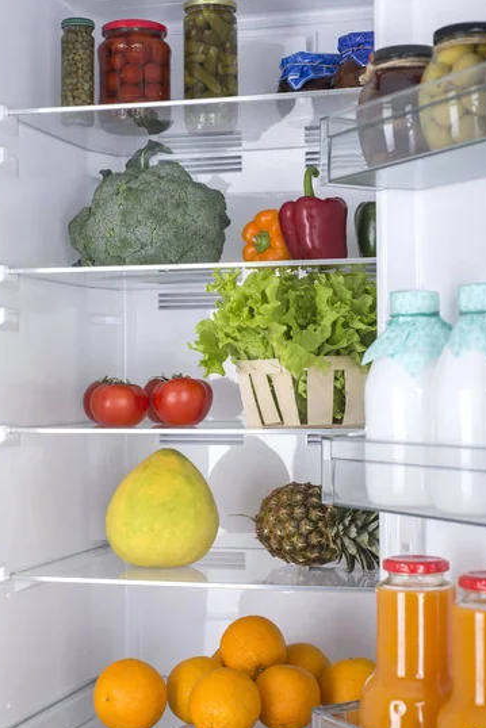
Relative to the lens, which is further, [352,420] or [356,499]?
[352,420]

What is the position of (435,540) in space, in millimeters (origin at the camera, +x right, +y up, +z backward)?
(268, -246, -1567)

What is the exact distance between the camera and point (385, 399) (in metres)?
1.37

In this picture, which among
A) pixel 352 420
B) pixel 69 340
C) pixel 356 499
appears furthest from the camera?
pixel 69 340

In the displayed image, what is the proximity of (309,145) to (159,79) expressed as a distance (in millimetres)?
414

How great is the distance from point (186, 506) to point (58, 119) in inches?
31.9

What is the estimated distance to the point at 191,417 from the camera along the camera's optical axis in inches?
87.0

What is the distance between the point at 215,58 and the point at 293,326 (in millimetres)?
585

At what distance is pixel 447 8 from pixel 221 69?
74 centimetres

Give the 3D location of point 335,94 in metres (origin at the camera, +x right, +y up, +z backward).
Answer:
(0.17, 0.49, -2.03)

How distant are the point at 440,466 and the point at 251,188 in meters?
1.36

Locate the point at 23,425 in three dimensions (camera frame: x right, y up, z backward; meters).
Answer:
(-0.43, -0.12, -2.21)

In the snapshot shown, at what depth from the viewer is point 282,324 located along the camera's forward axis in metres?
2.01

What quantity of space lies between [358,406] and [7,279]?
0.70 metres

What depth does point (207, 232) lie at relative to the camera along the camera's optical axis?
223 centimetres

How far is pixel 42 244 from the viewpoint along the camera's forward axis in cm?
231

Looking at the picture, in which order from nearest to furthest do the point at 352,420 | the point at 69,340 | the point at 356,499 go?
the point at 356,499 < the point at 352,420 < the point at 69,340

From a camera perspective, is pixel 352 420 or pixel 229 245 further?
pixel 229 245

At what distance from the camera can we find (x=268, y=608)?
2483 mm

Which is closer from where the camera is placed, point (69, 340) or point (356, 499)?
point (356, 499)

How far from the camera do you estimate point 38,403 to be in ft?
7.45

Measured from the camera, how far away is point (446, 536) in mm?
1547

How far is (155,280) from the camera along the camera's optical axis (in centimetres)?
242
